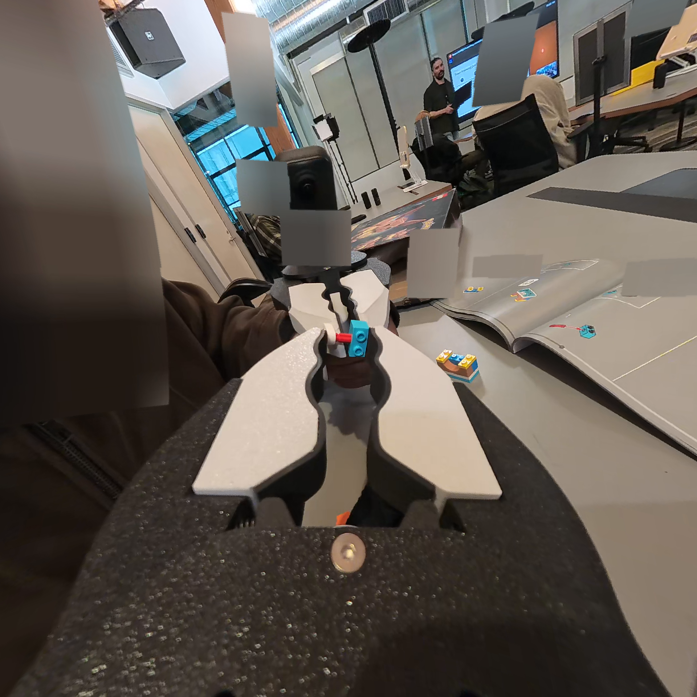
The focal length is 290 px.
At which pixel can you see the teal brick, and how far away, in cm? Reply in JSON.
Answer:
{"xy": [358, 339], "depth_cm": 14.3}

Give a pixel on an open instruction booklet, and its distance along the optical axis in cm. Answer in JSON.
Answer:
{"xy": [565, 339], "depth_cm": 22.2}

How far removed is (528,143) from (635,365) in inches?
86.84

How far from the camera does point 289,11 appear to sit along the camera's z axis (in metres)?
3.54

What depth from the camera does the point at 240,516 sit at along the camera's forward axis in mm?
61

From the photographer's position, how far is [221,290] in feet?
10.47

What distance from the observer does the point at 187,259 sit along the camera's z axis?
2.94 metres

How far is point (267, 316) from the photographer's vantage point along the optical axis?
0.36m

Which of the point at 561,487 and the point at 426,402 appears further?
the point at 561,487

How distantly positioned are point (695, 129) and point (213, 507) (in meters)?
5.04

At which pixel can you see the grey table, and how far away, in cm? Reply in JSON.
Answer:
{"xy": [581, 465], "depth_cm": 17.6}

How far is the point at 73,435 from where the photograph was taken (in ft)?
0.69

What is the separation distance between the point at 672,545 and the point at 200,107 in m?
5.25

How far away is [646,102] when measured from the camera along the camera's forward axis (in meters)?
1.57

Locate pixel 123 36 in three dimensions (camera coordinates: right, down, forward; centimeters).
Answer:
(-222.2, -308.1, 288.5)

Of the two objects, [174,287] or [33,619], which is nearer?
[33,619]

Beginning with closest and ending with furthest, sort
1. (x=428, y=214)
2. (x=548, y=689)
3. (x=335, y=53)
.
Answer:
(x=548, y=689)
(x=428, y=214)
(x=335, y=53)

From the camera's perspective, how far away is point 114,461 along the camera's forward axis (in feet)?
0.78

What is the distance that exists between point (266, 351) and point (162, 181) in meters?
3.48

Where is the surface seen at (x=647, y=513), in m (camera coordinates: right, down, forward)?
(0.151, 0.083, 0.147)
